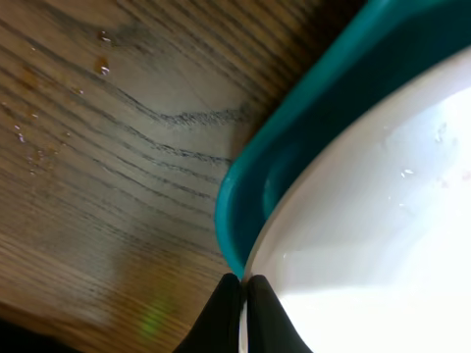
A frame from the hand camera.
| the white plate at (419, 196) left or right of hand | Right. |
| the white plate at (419, 196) offset above or below gripper aim (wrist camera) | Up: 2.2 centimeters. |
| camera depth of the white plate at (419, 196) | 10.2 centimeters. |
